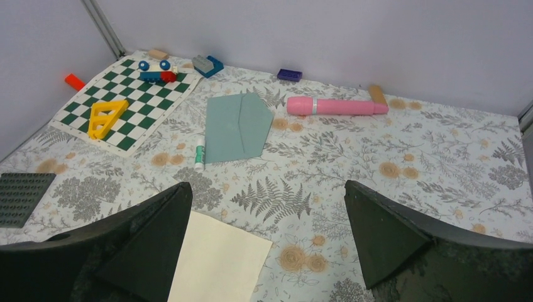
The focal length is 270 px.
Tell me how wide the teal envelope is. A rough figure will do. 16 cm.
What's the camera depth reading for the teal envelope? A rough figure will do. 68 cm.
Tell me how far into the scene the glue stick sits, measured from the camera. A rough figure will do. 63 cm.
